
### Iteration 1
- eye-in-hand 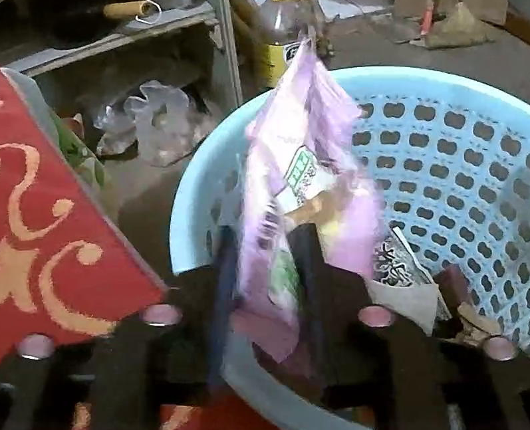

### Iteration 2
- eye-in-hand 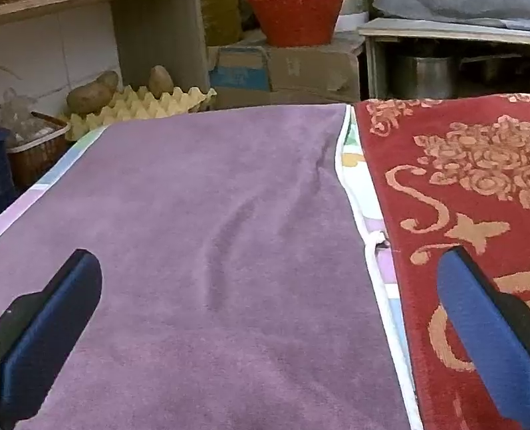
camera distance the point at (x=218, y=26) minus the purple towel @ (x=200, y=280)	67.2 centimetres
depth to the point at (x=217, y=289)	26.5 centimetres
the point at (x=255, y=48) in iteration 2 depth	82.3 centimetres
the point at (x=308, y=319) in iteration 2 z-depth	23.4 centimetres
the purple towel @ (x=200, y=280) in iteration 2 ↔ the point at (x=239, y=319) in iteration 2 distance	4.8 centimetres
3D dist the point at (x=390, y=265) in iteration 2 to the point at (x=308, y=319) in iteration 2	7.1 centimetres
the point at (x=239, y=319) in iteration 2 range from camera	24.1 centimetres
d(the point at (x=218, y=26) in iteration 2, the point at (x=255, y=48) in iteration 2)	19.5 centimetres
